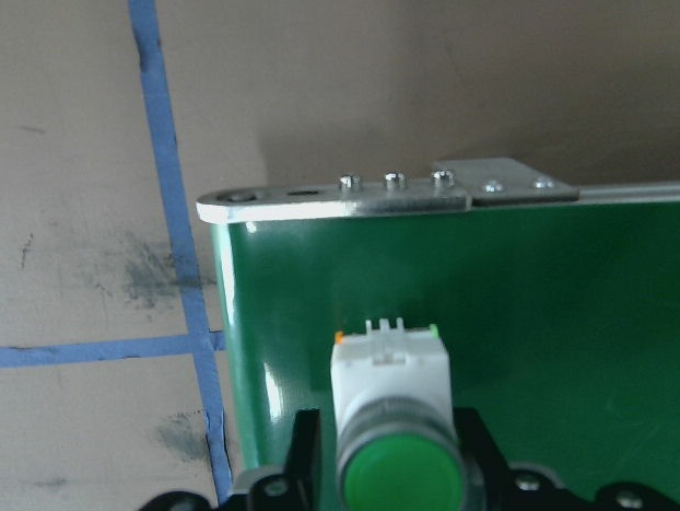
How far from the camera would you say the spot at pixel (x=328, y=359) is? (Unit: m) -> About 0.165 metres.
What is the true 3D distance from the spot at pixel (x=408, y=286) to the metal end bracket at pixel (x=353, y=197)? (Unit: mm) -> About 33 millimetres.
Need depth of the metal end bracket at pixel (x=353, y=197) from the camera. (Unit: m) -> About 0.151 metres.
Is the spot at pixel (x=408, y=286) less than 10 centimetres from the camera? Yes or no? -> No.
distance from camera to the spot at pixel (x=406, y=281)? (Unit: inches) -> About 6.2 inches.
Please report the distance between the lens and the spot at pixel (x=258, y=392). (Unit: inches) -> About 6.7 inches.
